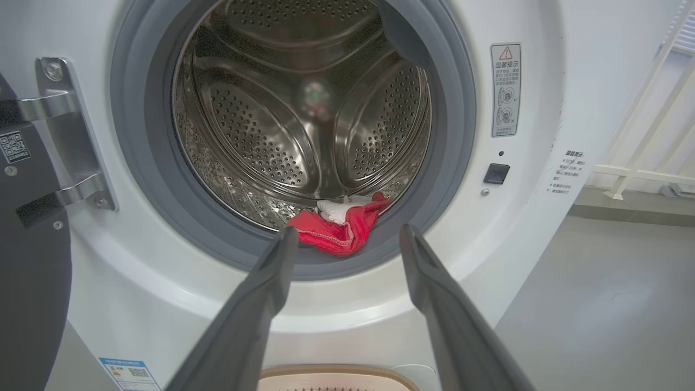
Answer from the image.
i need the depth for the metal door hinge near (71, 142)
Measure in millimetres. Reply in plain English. The distance from the camera to the metal door hinge near (71, 142) is 222 mm.
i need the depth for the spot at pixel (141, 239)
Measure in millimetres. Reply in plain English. The distance from the camera to the spot at pixel (141, 239) is 293 mm.
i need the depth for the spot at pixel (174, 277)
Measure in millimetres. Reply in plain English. The distance from the camera to the spot at pixel (174, 277) is 324 mm.
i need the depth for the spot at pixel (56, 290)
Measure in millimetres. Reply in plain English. The distance from the camera to the spot at pixel (56, 290) is 220 mm.
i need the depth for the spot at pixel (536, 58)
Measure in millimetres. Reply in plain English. The distance from the camera to the spot at pixel (536, 58) is 223 mm.
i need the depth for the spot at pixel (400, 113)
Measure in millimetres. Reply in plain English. The distance from the camera to the spot at pixel (400, 113) is 582 mm.
